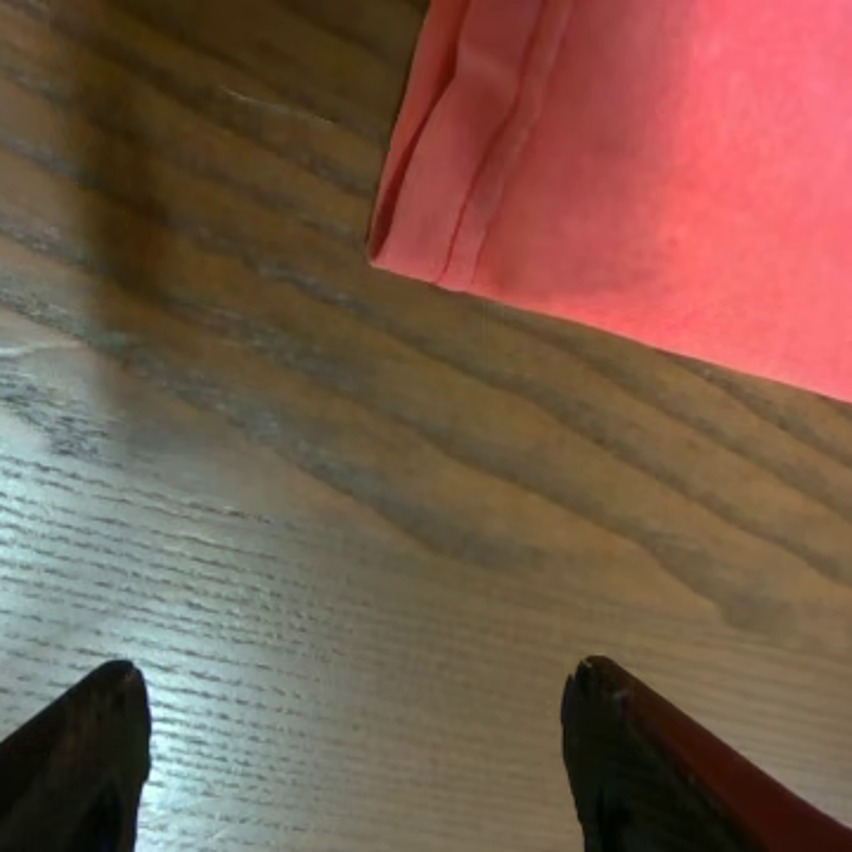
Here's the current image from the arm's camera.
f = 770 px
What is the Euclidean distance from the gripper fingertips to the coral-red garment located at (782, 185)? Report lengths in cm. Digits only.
13.5
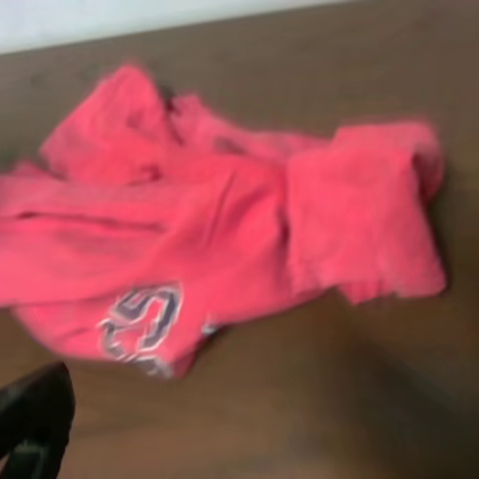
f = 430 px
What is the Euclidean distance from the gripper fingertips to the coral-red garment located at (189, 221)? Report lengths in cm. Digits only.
20.2
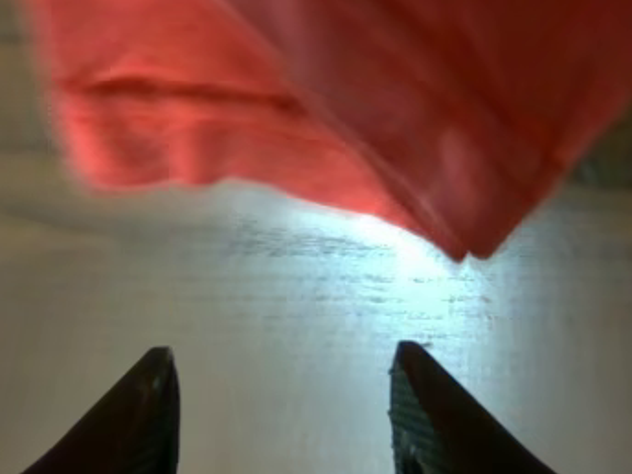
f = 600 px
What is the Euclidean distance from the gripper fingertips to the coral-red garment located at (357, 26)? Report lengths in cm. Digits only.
5.8
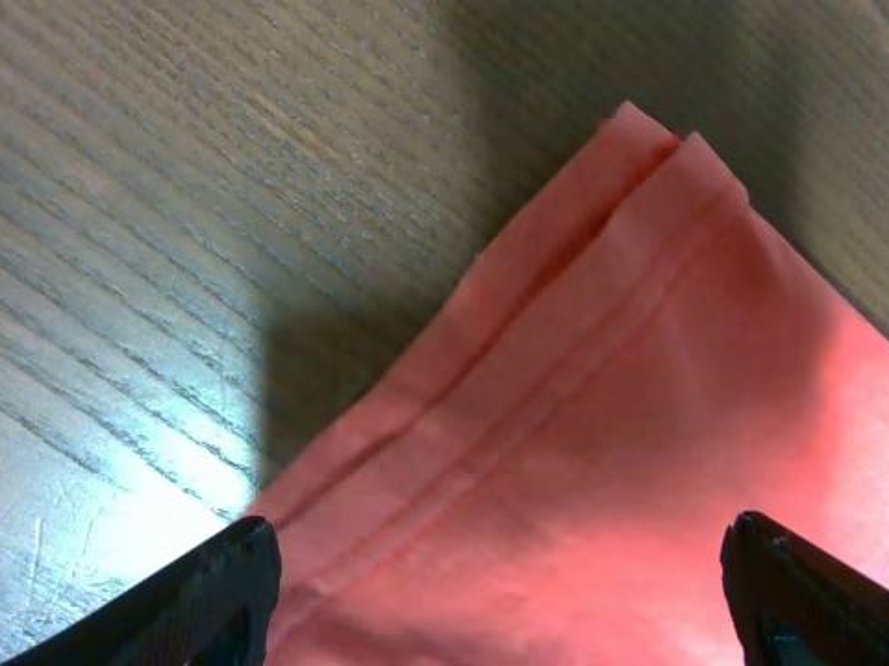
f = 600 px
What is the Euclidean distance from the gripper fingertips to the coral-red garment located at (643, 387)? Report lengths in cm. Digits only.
6.1
